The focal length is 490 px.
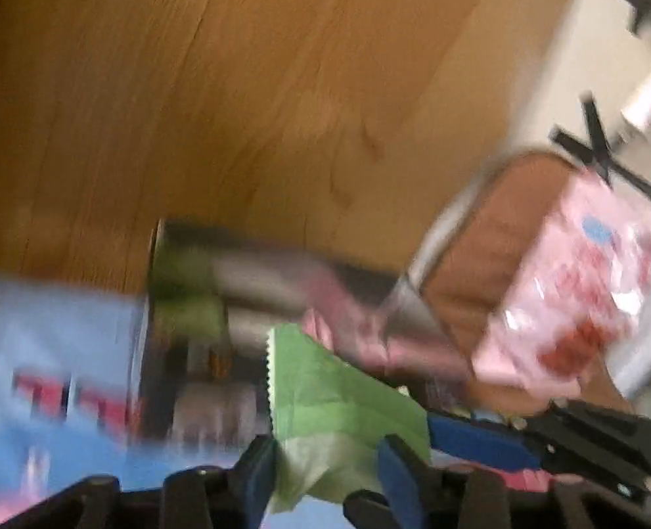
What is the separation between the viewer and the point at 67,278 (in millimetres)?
353

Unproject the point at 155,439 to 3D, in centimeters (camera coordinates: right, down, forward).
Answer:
(-9.6, 9.5, 25.0)

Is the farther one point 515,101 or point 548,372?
point 548,372

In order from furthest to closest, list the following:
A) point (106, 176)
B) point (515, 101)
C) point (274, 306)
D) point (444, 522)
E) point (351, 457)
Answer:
point (515, 101), point (106, 176), point (274, 306), point (351, 457), point (444, 522)

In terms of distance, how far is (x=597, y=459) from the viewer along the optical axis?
0.575ft

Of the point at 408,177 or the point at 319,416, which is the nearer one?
the point at 319,416

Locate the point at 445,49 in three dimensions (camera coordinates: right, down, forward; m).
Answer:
(0.091, -0.171, 0.350)

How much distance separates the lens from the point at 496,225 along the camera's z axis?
0.477 m

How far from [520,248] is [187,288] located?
36.9 centimetres

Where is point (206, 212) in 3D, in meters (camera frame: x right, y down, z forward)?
(-0.098, -0.044, 0.396)

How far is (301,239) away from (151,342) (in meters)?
0.236

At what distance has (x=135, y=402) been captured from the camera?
247 mm

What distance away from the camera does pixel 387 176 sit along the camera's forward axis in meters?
0.419

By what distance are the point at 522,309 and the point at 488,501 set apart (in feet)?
1.344

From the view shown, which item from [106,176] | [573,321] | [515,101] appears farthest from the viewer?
[573,321]

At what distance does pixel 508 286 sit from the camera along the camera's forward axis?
1.716ft

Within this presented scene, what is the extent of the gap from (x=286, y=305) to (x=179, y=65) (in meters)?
0.187

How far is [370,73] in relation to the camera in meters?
0.352

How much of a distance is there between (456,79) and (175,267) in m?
0.260

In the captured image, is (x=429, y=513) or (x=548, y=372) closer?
(x=429, y=513)

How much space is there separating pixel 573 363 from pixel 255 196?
1.216 ft

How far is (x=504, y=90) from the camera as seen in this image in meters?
0.382

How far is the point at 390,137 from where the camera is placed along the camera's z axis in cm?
39.1
